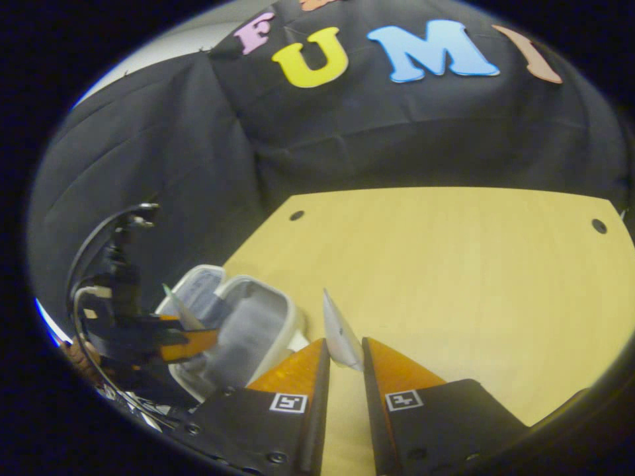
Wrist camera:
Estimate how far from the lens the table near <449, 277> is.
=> 11 inches.
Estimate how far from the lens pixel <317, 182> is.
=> 39 inches.
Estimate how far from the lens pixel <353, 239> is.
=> 18 inches.
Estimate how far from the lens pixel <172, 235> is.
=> 40 inches.
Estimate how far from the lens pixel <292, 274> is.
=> 18 inches.
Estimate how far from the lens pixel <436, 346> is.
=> 8 inches.
